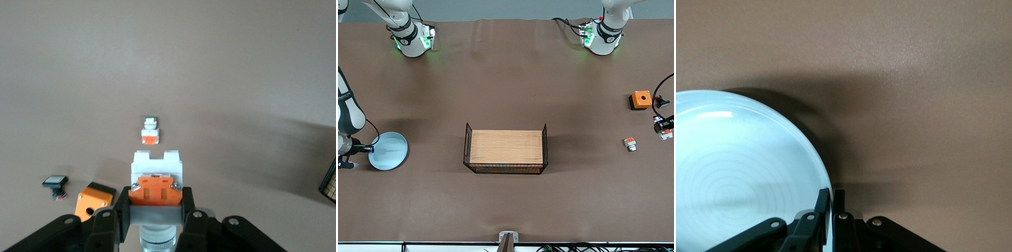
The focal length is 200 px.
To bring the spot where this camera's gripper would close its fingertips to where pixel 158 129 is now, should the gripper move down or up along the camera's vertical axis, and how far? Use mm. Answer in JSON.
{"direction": "up", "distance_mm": 58}

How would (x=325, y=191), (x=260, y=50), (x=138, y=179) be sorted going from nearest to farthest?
(x=138, y=179)
(x=260, y=50)
(x=325, y=191)

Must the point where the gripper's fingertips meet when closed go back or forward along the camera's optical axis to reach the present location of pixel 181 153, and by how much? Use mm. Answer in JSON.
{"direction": "forward", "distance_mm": 332}

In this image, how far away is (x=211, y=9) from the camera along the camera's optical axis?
0.432m

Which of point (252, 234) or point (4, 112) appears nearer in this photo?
point (252, 234)

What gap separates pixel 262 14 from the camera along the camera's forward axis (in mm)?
426

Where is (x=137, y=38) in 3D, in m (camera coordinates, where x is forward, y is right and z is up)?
(0.456, -0.073, 0.202)

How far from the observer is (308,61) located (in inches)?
17.09

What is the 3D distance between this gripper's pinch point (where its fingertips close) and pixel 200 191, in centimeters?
37.0

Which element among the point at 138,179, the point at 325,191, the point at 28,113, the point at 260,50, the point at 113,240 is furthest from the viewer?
the point at 28,113

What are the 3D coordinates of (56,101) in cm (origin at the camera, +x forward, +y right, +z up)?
(49.9, -28.1, 6.7)

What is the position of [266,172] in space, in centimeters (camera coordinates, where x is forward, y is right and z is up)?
(48.7, 23.4, -10.8)

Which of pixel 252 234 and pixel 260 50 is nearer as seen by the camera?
pixel 252 234

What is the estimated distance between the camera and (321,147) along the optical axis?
46.5 centimetres

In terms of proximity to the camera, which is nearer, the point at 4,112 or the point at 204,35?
the point at 204,35

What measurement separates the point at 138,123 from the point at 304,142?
389 millimetres

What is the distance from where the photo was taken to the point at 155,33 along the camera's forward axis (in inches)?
17.73

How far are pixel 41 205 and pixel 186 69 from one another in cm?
53.4

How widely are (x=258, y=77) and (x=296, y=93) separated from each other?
0.299 ft

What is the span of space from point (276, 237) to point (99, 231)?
568mm

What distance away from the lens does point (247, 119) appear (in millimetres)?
468

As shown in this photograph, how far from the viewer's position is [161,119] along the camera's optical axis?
485 millimetres

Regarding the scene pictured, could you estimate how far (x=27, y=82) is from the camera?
19.53 inches

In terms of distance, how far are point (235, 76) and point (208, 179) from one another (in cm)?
25.5

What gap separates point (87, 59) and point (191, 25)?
24.8cm

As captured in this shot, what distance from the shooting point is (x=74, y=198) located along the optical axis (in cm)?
54.6

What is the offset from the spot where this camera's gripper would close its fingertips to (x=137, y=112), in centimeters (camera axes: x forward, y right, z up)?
(32.2, -6.6, 10.1)
